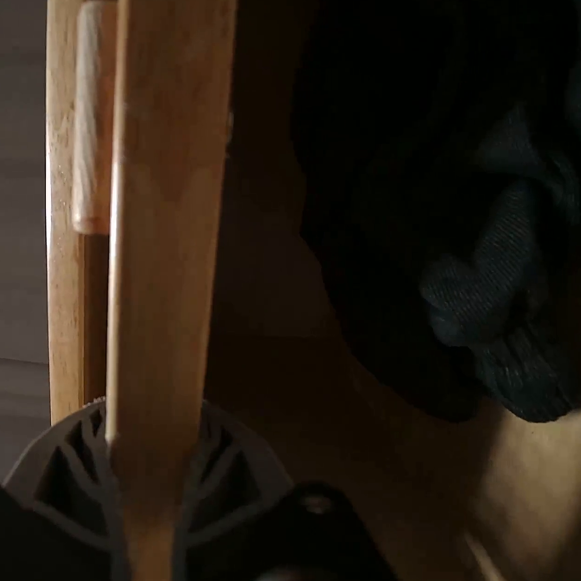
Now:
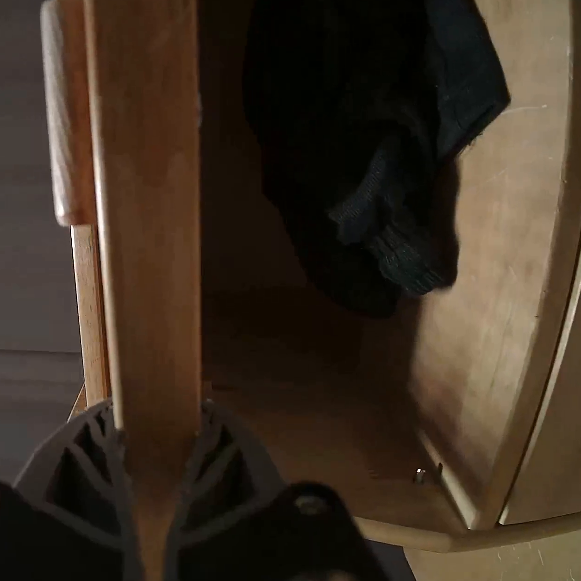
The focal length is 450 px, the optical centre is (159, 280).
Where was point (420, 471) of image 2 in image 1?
out of view
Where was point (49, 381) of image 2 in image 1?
[18, 393]
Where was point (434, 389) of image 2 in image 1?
[523, 533]
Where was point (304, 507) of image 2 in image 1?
on the gripper
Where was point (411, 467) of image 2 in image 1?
out of view
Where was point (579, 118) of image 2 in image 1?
out of view
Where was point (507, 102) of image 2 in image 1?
out of view
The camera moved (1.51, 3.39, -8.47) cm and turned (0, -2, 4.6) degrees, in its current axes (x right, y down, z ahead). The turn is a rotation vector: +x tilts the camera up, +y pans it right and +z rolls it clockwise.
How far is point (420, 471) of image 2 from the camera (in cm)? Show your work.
Same point in image 1: out of view, so can't triangulate
Depth by eye ≈ 23.1 cm
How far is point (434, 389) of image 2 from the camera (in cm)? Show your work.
Same point in image 1: (523, 533)
Lens distortion: too large to triangulate
Depth by eye ≈ 24.1 cm
